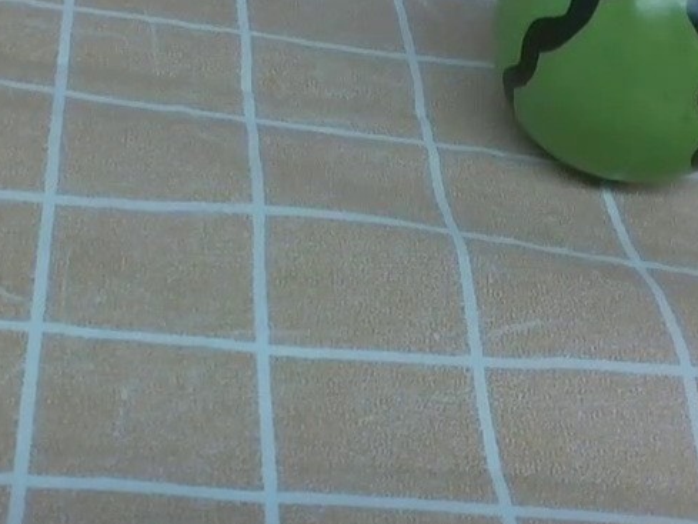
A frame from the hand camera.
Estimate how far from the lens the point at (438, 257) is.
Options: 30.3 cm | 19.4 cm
30.3 cm
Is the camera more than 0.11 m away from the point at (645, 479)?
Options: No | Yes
Yes
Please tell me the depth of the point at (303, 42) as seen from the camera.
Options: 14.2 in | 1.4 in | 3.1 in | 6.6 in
14.2 in
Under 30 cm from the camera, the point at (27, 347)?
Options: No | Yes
Yes
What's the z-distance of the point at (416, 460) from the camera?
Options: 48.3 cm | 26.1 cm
26.1 cm
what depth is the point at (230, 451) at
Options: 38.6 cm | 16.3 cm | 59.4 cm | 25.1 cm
25.1 cm
